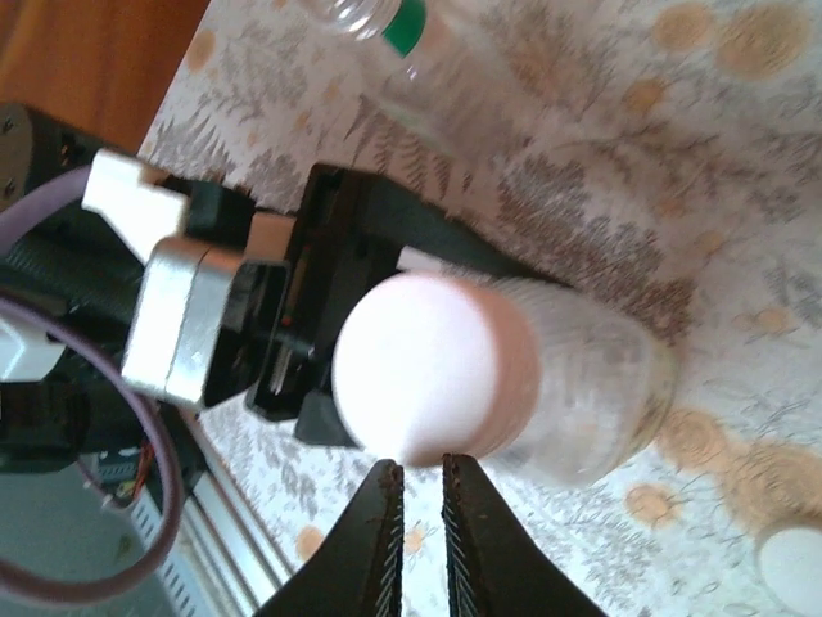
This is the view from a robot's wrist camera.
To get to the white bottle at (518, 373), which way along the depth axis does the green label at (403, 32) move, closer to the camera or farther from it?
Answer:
Closer
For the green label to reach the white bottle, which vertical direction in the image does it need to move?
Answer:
Down
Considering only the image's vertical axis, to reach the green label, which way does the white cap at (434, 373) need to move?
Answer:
Up
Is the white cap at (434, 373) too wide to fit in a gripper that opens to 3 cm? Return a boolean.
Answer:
True
